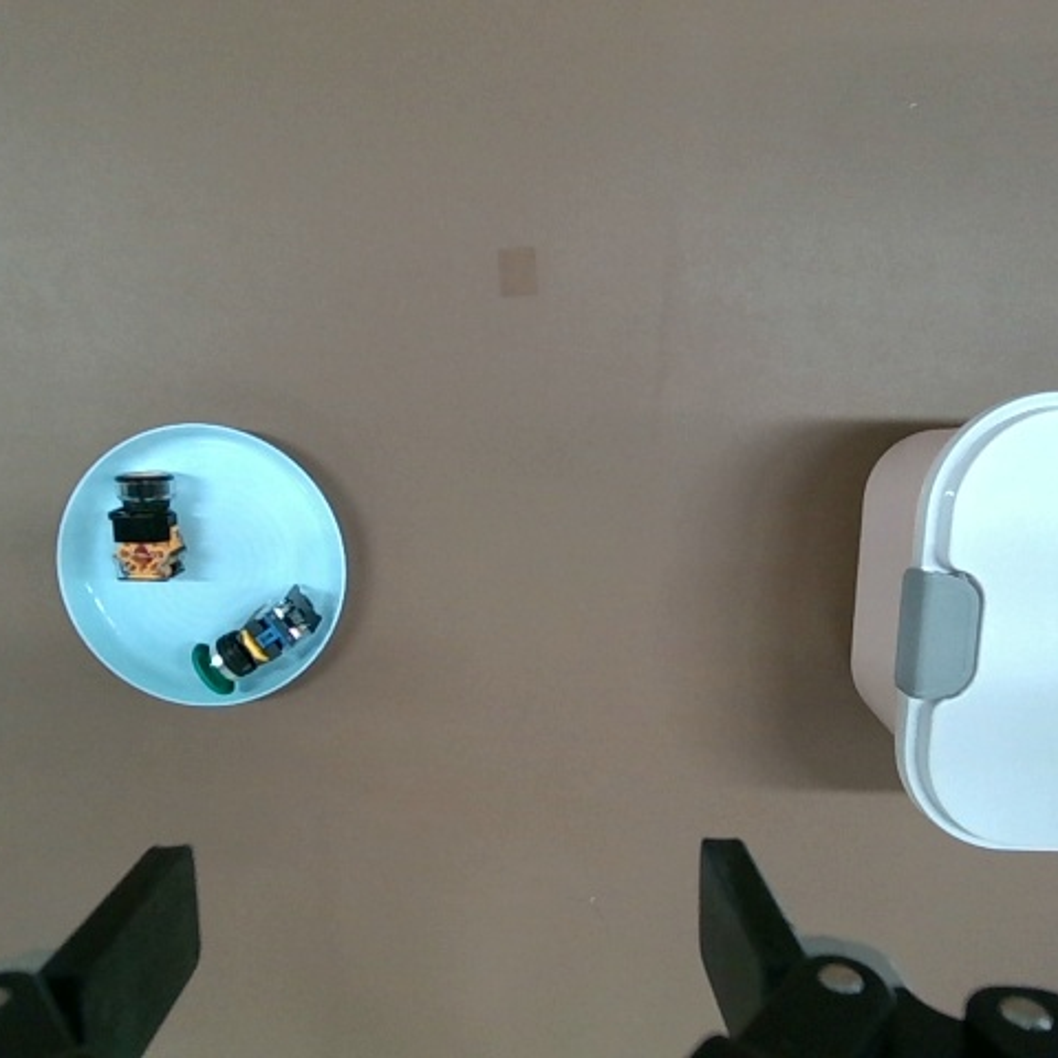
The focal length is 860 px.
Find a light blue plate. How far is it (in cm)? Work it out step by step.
Position in the image: (258, 523)
Endpoints: (58, 565), (344, 565)
Span in the image = 344 − 58 = 286 px
Real span ≈ 18.3 cm
Distance from the camera = focal length × real span ÷ span in the image = 860 × 18.3 ÷ 286 = 55.0 cm
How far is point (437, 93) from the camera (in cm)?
51.9
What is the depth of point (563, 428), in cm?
55.3
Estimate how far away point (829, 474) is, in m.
0.560
